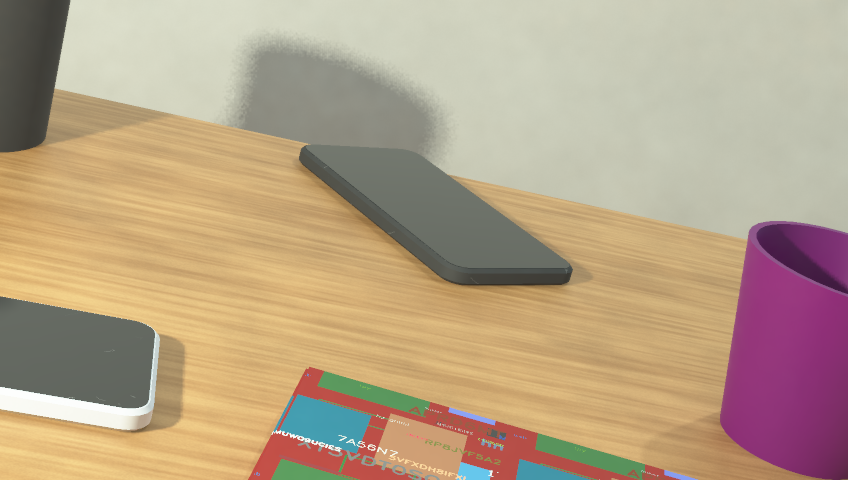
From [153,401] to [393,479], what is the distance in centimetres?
8.5

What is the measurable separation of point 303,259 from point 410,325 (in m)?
0.064

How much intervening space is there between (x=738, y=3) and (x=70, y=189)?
591mm

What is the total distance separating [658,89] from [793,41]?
0.100 meters

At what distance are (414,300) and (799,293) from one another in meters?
0.167

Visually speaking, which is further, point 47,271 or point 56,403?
point 47,271

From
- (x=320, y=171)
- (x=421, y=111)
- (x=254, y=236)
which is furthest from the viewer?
(x=421, y=111)

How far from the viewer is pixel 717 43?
3.795 ft

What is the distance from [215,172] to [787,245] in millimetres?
270

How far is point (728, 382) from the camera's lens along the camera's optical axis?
2.100 feet

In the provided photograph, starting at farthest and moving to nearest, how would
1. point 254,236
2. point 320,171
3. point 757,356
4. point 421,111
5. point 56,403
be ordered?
point 421,111, point 320,171, point 254,236, point 757,356, point 56,403

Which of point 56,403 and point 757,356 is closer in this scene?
point 56,403

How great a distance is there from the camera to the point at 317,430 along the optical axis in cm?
52.4

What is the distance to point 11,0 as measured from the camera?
700 mm

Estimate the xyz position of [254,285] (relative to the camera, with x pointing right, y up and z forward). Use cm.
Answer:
(-6.8, -1.8, 66.0)

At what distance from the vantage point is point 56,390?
520 millimetres

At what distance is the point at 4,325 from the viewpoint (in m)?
0.553

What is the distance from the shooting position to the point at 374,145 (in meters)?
1.166

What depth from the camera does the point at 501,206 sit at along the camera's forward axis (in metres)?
0.835

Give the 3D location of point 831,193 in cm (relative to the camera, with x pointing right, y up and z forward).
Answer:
(29.6, 3.4, 120.3)

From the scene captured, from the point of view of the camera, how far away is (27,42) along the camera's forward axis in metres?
0.713

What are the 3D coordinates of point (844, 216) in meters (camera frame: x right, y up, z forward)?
(0.307, 0.017, 1.211)
